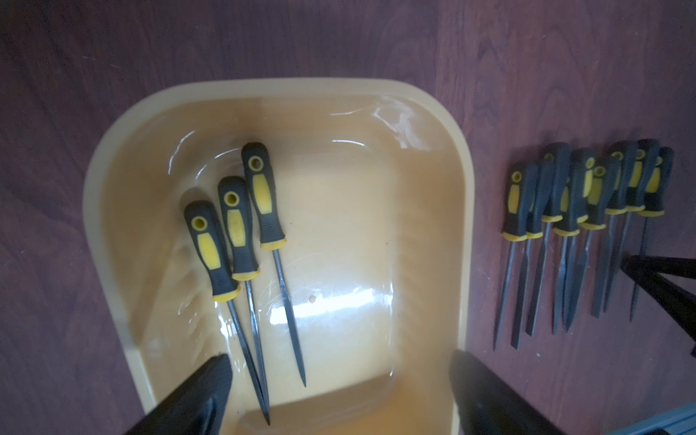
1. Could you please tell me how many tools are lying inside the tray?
There are three tools inside the tray.
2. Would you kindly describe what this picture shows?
A pale yellow plastic tray holding a few slim metal tools with black and yellow handles sits on a reddish-brown wooden surface, with more of the same tools laid out to its right and dark gripper parts at the edges.
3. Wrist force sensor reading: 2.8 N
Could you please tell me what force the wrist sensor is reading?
2.8 N
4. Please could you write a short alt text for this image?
Black-and-yellow-handled files in and beside a pale yellow tray on a wooden surface.
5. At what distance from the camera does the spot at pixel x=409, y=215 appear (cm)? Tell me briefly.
I'd say 17.0 cm.
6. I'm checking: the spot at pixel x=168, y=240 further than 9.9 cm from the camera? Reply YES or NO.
YES
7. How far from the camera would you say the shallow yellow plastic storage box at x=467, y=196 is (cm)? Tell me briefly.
11.8 cm, roughly.
